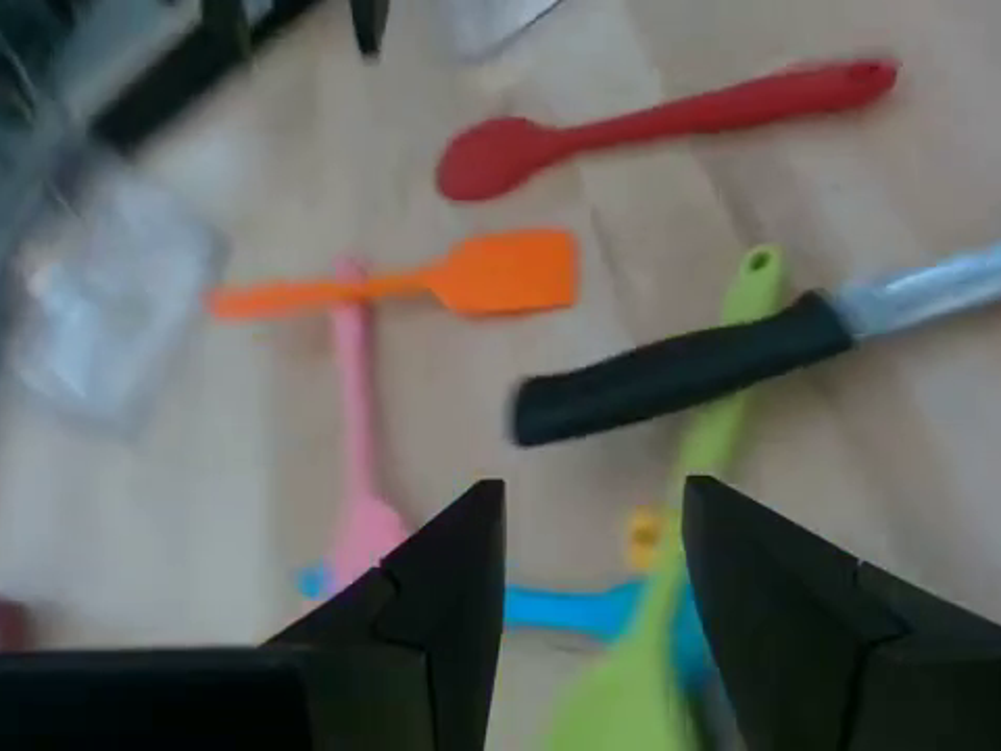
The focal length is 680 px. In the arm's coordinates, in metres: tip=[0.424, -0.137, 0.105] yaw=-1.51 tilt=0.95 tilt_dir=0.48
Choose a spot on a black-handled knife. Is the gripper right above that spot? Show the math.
Black-handled knife: at (689, 376)
Spot straight below the gripper: (745, 602)
Offset right in the picture ≈ 0.002 m
Offset up in the picture ≈ 0.055 m
Picture right, in the arm's axes = (cos(yaw), sin(yaw)) = (cos(-1.51), sin(-1.51)) = (0.061, -0.998)
Picture up, in the arm's axes = (-sin(yaw), cos(yaw)) = (0.998, 0.061)
Move = offset right × picture right + offset up × picture up = 0.002 × (0.061, -0.998) + 0.055 × (0.998, 0.061) = (0.055, 0.001) m
Goal = tip + move = (0.424, -0.137) + (0.055, 0.001) = (0.479, -0.136) m
Distance to move = √(0.055² + 0.001²) = 0.055 m
Lined up (within 0.02 m)? 0.055 ≥ 0.02, so no
